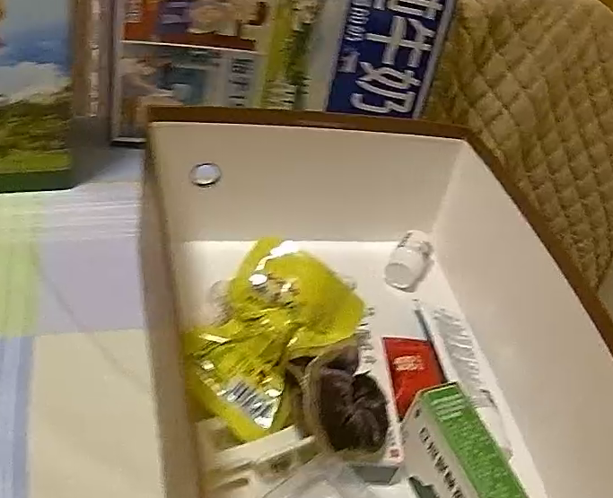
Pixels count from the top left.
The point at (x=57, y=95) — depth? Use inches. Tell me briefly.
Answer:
Depth: 18.6 in.
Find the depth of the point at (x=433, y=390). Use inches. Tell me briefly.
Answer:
14.5 in or so.
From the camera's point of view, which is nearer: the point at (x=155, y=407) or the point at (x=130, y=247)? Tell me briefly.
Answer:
the point at (x=155, y=407)
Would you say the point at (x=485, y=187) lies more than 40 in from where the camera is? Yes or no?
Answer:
No
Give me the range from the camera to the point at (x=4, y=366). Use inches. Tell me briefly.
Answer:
15.1 in from the camera.
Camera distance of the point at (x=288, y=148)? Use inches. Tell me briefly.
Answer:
18.6 in from the camera.
